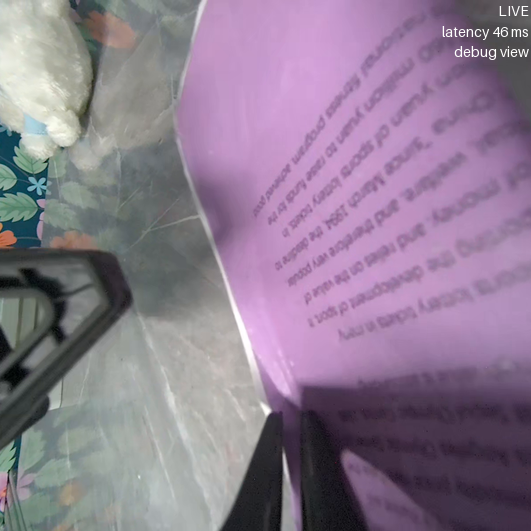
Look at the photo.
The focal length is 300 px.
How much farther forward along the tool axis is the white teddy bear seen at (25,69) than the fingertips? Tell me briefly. 27.6 centimeters more.
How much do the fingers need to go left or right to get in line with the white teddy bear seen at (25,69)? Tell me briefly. Estimate: 26.0 centimeters to the left.
